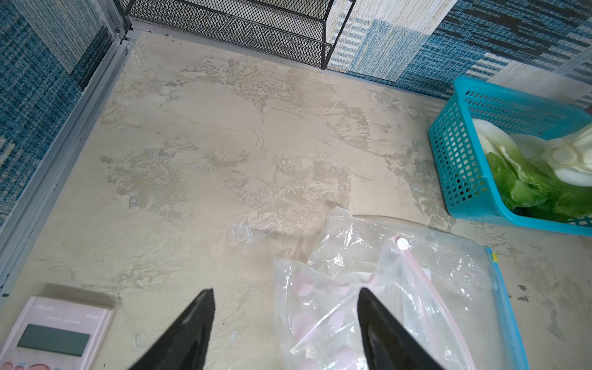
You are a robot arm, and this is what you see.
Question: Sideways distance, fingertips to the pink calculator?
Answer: 238 mm left

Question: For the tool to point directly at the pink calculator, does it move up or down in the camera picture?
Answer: down

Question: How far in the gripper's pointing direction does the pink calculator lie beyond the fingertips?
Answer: 61 mm

